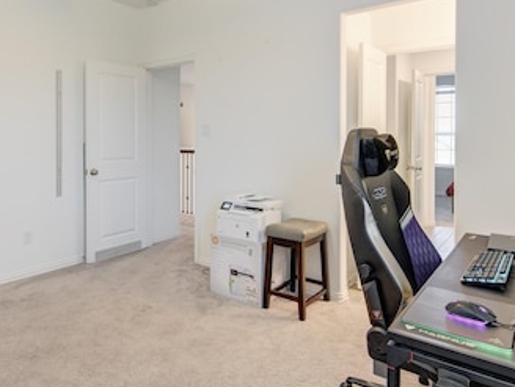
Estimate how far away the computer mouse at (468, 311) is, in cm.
116.5
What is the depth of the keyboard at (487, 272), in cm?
152.9
